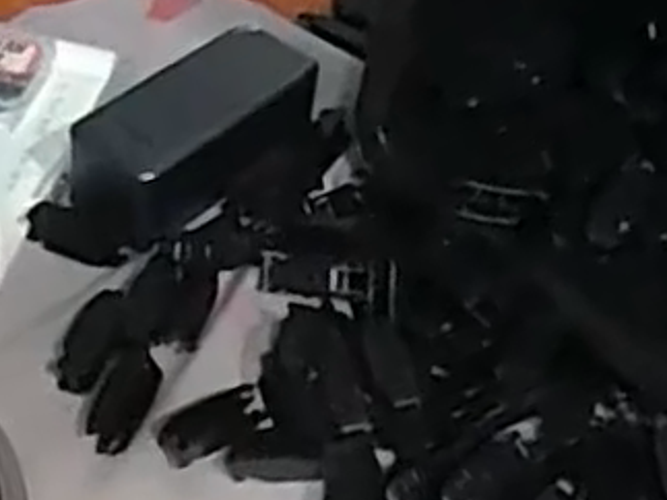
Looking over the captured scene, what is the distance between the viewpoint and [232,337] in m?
0.57

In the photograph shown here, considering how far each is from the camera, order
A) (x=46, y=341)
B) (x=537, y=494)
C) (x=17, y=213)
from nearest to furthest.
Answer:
(x=537, y=494) → (x=46, y=341) → (x=17, y=213)

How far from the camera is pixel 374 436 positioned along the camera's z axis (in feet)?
1.77

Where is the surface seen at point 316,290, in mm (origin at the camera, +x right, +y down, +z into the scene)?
(-7, 18, 580)

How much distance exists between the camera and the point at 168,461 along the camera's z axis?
20.58 inches

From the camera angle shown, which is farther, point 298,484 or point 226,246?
point 226,246

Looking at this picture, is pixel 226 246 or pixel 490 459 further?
pixel 226 246

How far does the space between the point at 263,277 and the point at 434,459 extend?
119 mm

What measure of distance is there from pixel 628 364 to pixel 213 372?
0.17 m

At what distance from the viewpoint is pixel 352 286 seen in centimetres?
57.4

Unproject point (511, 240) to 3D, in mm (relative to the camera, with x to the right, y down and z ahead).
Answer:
(75, -4, 555)

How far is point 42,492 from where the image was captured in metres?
0.50

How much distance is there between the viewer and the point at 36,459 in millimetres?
513

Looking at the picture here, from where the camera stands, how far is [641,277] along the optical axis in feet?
1.79

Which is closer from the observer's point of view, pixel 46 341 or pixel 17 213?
pixel 46 341

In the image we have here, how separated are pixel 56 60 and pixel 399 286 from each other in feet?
0.79

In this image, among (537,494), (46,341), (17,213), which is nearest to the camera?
(537,494)

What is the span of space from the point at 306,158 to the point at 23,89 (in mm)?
149

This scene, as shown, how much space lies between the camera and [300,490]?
0.52 metres

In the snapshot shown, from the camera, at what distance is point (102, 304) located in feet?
1.85

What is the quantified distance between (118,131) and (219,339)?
0.11 metres

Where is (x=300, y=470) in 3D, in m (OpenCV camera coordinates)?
(-0.013, 0.087, 0.517)

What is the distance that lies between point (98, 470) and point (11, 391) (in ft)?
0.17
